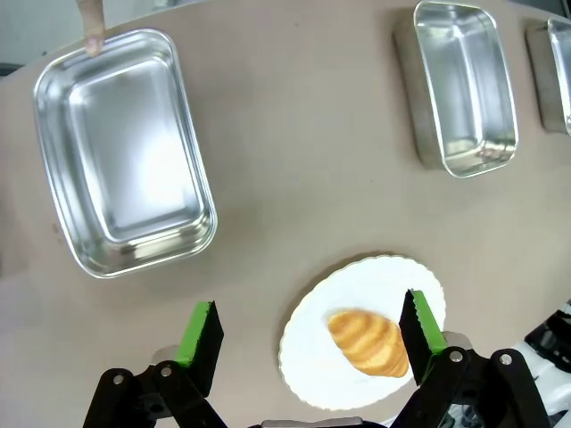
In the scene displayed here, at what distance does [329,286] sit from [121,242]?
214mm

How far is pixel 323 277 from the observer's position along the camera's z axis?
344 mm

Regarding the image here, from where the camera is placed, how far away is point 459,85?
1.085 ft

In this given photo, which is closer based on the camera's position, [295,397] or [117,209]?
[117,209]

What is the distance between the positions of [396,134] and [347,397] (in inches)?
13.16

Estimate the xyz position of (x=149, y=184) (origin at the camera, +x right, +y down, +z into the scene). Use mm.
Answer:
(-125, -32, 280)

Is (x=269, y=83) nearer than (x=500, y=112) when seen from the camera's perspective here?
Yes

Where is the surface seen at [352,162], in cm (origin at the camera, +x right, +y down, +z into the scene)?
(6.9, -5.7, 32.3)

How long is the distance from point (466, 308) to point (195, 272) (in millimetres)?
378

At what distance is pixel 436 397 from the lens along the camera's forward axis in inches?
2.81

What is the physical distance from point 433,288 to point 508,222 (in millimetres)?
170

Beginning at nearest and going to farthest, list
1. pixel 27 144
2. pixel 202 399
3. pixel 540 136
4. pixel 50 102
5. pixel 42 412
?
pixel 202 399, pixel 50 102, pixel 27 144, pixel 42 412, pixel 540 136

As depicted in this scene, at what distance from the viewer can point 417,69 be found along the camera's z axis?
276 millimetres

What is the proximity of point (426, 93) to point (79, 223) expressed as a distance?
0.341 m

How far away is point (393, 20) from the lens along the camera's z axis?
29.6 centimetres

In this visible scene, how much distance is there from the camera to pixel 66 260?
0.276 metres

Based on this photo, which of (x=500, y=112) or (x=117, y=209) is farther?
(x=500, y=112)

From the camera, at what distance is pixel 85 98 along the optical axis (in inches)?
9.49

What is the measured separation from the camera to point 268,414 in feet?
1.230

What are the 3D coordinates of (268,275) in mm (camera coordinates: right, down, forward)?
(-17, 59, 329)

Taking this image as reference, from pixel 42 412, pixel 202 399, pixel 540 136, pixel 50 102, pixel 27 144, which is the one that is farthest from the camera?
pixel 540 136

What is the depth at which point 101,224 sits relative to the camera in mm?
275

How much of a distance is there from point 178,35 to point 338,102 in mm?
169
